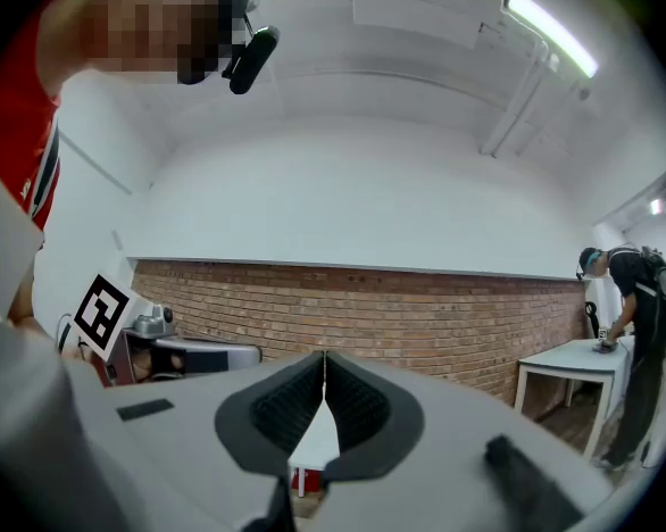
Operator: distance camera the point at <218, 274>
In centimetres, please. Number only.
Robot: 118.2
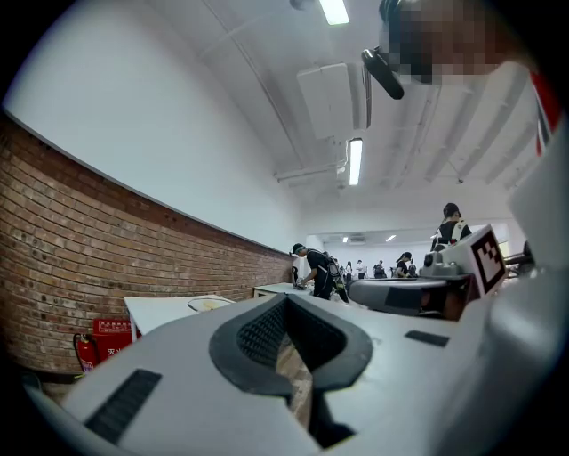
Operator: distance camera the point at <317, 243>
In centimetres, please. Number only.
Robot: 503.6
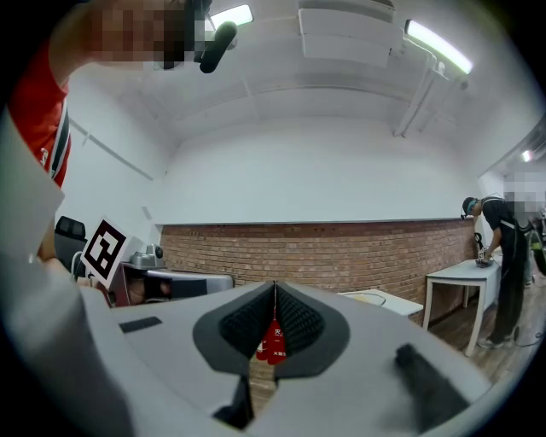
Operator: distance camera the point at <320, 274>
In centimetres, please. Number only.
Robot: 120.2
